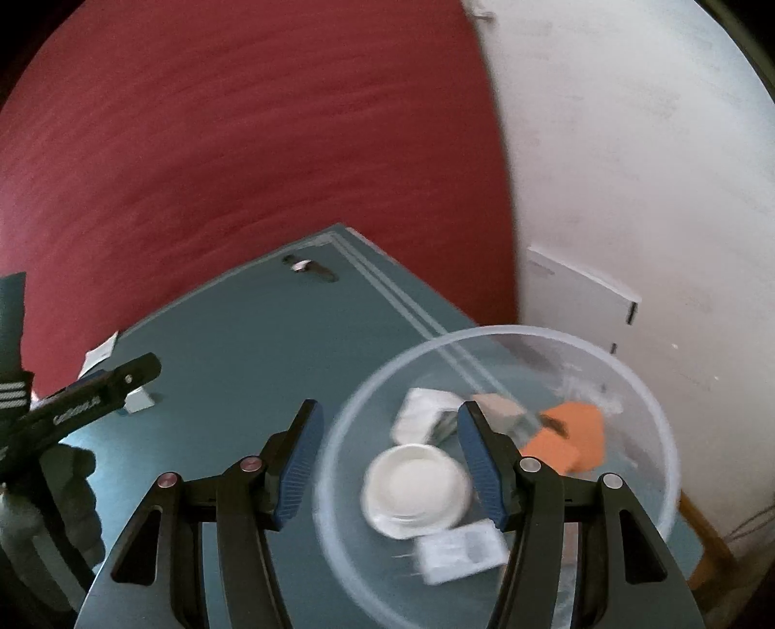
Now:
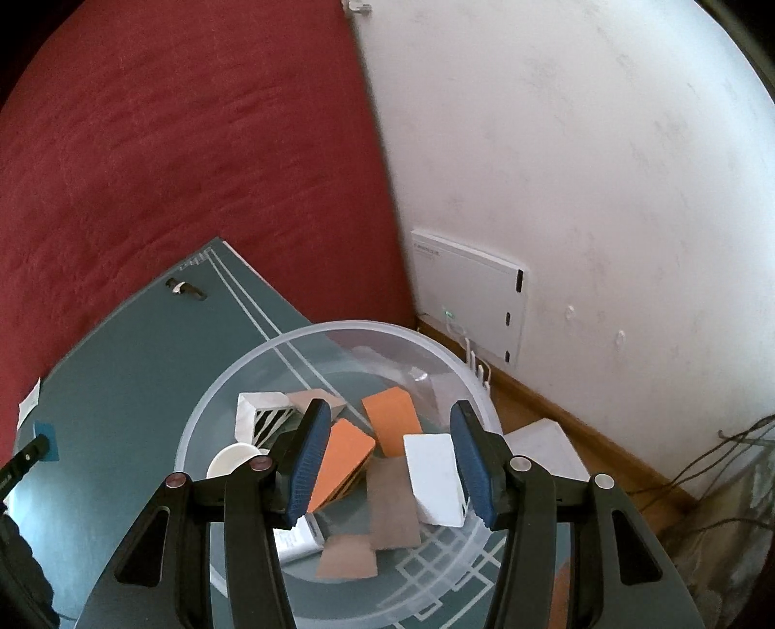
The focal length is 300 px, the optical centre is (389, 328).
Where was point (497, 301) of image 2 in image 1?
[605, 329]
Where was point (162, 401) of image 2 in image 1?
[279, 385]
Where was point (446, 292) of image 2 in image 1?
[553, 313]
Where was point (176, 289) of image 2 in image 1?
[296, 266]
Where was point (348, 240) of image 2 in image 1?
[465, 247]
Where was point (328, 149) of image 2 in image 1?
[453, 152]
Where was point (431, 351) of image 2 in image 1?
[616, 370]
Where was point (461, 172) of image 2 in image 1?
[584, 193]
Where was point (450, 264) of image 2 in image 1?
[562, 286]
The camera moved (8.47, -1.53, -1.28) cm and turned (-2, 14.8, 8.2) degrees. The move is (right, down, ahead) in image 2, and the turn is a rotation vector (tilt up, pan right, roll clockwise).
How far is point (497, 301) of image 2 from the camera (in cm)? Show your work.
Same point in image 1: (605, 329)
Lens distortion: too large to triangulate
Depth ≈ 78.8 cm
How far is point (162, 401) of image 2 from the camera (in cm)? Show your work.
Same point in image 1: (279, 385)
Lens distortion: too large to triangulate
Depth ≈ 25.4 cm
